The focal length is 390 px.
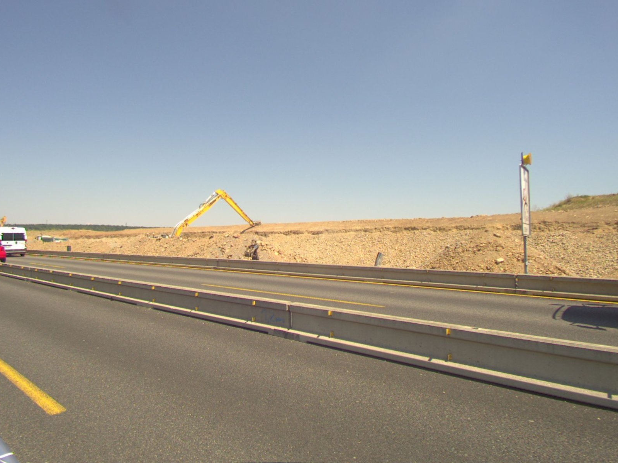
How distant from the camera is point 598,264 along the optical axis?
2946cm

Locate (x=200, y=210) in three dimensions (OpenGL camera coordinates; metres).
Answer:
(-14.36, 2.64, -49.90)

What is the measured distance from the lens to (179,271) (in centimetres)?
1724

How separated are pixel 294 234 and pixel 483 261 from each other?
36924 mm

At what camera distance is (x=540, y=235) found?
113 ft

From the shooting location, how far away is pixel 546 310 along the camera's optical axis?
793 centimetres

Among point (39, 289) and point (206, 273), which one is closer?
point (39, 289)

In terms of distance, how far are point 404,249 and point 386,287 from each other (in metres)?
29.2

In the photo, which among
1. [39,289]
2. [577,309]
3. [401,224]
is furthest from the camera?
[401,224]

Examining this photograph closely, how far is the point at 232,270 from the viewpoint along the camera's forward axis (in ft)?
55.0

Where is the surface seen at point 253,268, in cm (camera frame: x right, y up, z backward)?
(-236, -152, -1609)

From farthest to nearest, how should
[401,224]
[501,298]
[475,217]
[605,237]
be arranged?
[401,224] > [475,217] > [605,237] > [501,298]

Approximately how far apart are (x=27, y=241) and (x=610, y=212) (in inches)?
1908

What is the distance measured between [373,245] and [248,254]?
23.7 metres

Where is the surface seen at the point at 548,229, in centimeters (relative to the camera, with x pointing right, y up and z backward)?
(2056, 14, -3495)

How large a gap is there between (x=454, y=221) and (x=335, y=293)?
33165 millimetres

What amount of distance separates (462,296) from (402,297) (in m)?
1.44

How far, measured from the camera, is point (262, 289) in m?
11.0

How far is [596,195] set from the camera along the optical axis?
56.1 metres

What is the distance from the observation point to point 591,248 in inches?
1225

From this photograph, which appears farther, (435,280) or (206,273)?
(206,273)

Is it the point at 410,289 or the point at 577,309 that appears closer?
the point at 577,309

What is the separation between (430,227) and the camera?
40936 mm
